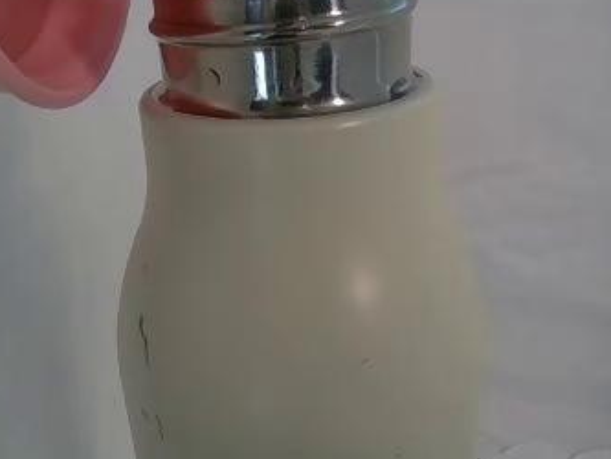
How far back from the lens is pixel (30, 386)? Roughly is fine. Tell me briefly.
Maybe 27cm.

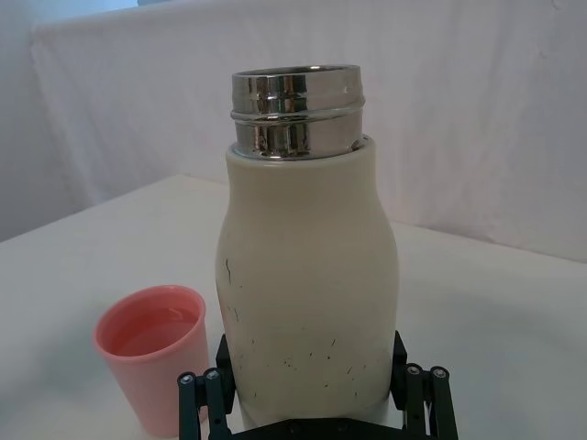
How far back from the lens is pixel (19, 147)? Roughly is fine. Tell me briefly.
Maybe 79cm.

